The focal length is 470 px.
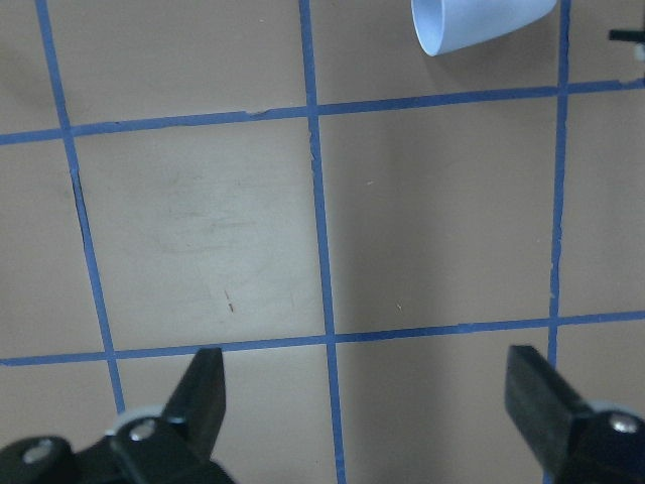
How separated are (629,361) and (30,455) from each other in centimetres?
58.1

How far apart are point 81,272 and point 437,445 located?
0.433 meters

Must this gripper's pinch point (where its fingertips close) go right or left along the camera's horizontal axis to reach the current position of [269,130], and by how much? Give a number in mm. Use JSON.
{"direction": "left", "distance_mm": 70}

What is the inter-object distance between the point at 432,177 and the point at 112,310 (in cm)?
35.9

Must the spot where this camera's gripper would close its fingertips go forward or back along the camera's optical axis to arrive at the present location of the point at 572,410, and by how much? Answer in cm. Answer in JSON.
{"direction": "back", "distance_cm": 5.2}

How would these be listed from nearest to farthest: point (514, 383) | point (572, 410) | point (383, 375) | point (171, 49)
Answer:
point (572, 410), point (514, 383), point (171, 49), point (383, 375)

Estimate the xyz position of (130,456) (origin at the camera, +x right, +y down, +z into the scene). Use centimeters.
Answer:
(-3.9, 4.2, 9.1)

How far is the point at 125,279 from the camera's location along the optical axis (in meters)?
0.489

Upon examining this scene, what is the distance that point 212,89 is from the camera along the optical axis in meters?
0.444

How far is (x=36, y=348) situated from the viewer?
50.7 cm

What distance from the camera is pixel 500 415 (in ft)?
1.739

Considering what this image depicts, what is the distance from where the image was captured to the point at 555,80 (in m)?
0.444

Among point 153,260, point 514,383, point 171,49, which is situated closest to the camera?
point 514,383

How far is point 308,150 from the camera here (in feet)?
1.503

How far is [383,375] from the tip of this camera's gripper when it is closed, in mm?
377

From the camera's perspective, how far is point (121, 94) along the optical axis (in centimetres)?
44.4

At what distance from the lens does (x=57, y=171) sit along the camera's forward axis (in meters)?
0.461

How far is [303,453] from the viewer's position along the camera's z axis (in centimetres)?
54.0

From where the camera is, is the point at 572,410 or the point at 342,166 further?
the point at 342,166

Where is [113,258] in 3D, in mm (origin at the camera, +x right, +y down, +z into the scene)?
(-223, 19, 483)

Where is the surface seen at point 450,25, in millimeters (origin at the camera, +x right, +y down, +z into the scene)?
(92, -164, 360)

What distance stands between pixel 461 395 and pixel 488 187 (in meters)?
0.233

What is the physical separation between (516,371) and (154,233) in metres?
0.414

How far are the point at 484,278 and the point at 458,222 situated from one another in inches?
2.67

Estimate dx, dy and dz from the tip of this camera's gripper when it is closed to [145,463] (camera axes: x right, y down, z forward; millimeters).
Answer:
(-46, 3, -71)

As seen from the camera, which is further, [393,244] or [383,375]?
[383,375]
